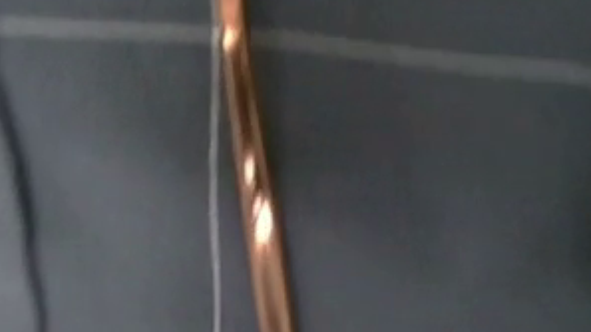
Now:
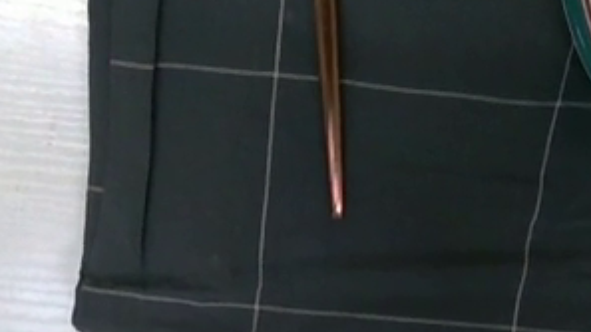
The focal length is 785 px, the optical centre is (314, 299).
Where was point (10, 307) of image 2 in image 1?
out of view
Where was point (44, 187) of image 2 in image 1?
out of view
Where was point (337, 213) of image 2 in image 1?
out of view
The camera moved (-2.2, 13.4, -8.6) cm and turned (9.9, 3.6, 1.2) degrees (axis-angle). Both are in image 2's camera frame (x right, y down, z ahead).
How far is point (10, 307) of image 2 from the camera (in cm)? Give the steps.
In image 1: out of view, so can't triangulate
Estimated depth ≈ 31.2 cm
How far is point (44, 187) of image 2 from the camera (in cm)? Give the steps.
In image 1: out of view, so can't triangulate
Estimated depth ≈ 29.2 cm
